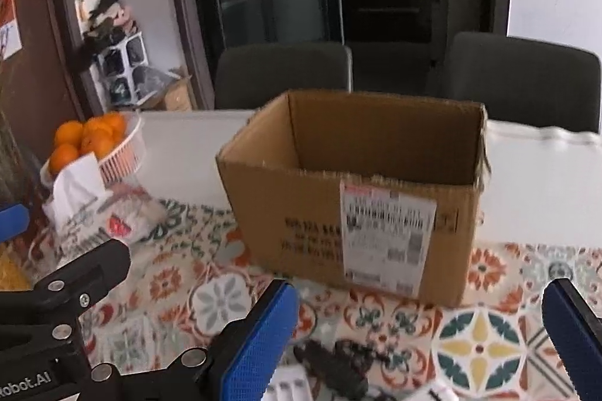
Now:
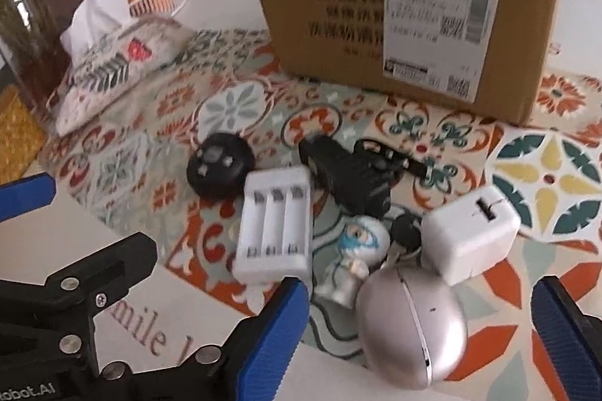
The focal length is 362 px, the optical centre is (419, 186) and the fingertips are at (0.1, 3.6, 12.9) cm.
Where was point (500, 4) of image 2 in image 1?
[431, 243]
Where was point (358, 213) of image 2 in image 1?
[346, 395]
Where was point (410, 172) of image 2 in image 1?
[377, 359]
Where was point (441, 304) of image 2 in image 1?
out of view
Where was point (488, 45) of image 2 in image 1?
[424, 266]
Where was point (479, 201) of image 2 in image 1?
[430, 391]
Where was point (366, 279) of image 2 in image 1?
out of view
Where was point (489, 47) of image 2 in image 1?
[425, 266]
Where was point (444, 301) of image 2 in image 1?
out of view
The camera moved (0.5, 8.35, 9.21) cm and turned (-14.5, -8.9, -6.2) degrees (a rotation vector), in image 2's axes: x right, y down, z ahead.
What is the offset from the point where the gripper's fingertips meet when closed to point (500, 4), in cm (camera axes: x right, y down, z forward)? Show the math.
Same point in image 1: (431, 243)
Lens distortion: too large to triangulate
Depth by eye ≈ 19.2 cm
Right of the camera ≈ 4.8 cm
Down from the camera ≈ -10.8 cm
From the fingertips = (right, down, depth) − fingertips = (4.8, -10.8, 19.2) − (0.1, 3.6, 12.9) = (4.7, -14.4, 6.3) cm
Between the fingers? no
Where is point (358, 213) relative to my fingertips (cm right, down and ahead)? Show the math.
Same point in image 1: (346, 395)
Lens distortion: too large to triangulate
Depth by eye ≈ 21.4 cm
Right of the camera = (x − centre x) × depth / focal length = (358 − 419) × 21.4 / 362 = -3.6 cm
Down from the camera = (y − centre y) × depth / focal length = (213 − 186) × 21.4 / 362 = 1.6 cm
From the fingertips = (right, down, depth) − fingertips = (-3.6, 1.6, 21.4) − (0.1, 3.6, 12.9) = (-3.7, -2.0, 8.5) cm
Between the fingers? no
